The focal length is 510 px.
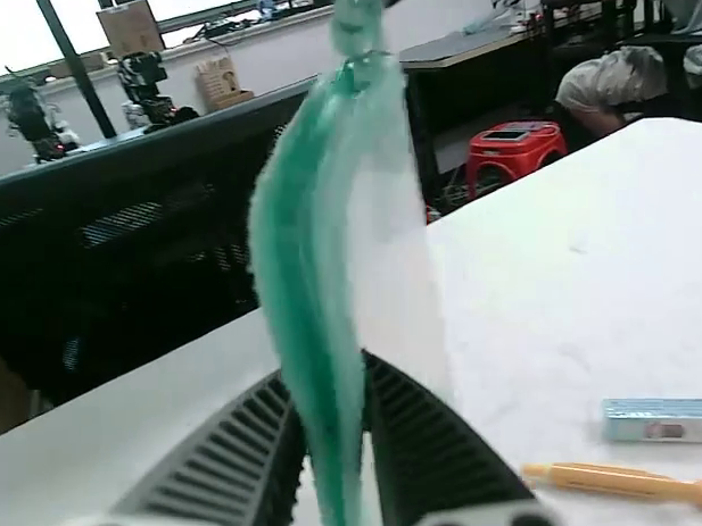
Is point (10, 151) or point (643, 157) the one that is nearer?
point (643, 157)

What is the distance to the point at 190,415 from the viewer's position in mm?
402

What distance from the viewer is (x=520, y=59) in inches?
82.87

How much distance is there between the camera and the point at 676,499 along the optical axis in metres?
0.24

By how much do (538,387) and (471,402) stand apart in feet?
0.14

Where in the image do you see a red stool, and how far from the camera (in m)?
[515,143], 1.681 m

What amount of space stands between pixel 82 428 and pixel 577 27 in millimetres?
1993

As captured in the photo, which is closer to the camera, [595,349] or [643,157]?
[595,349]

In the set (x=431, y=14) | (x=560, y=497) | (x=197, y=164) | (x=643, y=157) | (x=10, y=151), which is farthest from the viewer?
(x=431, y=14)

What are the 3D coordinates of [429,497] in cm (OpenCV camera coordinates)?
(1.3, 4.0, 8.7)

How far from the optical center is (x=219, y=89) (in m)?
2.16

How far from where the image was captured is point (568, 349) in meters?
0.35

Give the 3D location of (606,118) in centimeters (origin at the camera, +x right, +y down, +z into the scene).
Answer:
(74.7, -42.1, 150.0)

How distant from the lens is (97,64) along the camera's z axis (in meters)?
1.96

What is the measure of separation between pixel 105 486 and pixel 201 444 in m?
0.33

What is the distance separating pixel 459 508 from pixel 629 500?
21.5 centimetres

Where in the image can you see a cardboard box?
(223,80)

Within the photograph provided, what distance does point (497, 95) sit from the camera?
2.13m

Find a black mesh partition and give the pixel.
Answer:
(139, 251)

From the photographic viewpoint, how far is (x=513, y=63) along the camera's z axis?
210.0cm
